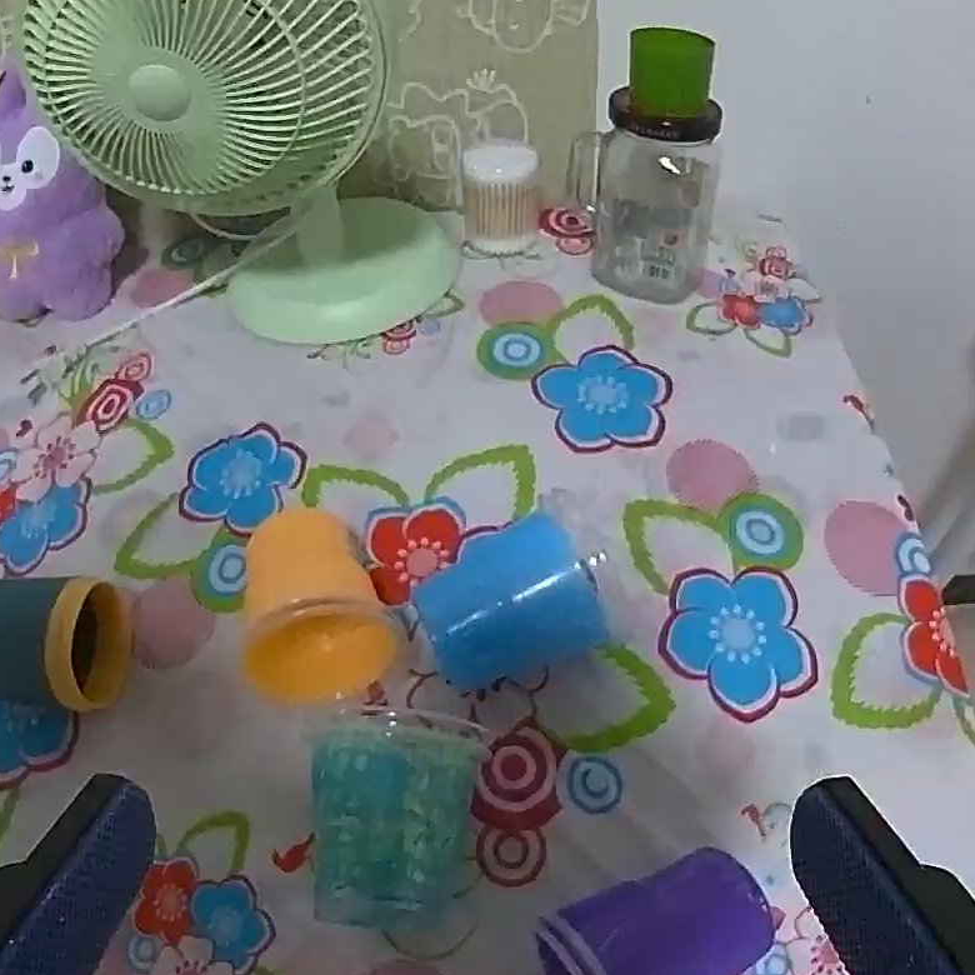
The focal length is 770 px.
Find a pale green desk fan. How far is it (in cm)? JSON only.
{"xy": [215, 85], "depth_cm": 30.5}
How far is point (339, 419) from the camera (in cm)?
46.2
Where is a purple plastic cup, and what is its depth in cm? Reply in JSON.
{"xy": [653, 948], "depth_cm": 23.0}
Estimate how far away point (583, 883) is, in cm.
30.4
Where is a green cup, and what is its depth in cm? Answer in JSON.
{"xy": [670, 74], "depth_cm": 37.8}
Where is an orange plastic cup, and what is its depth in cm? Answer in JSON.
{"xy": [311, 606], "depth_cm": 30.3}
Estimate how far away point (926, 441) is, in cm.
80.9
